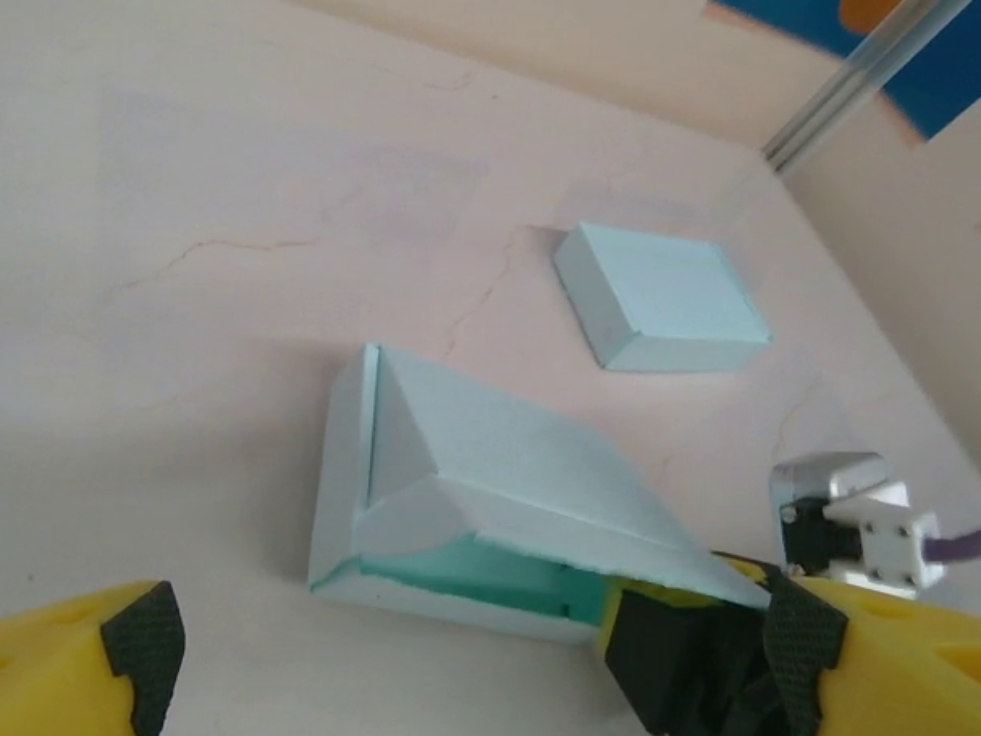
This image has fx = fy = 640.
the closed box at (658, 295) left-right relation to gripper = right
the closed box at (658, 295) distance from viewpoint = 455 mm
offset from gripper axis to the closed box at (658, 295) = 135 mm to the right; 74 mm down
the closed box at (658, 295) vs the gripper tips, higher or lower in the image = higher
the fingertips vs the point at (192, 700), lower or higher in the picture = higher
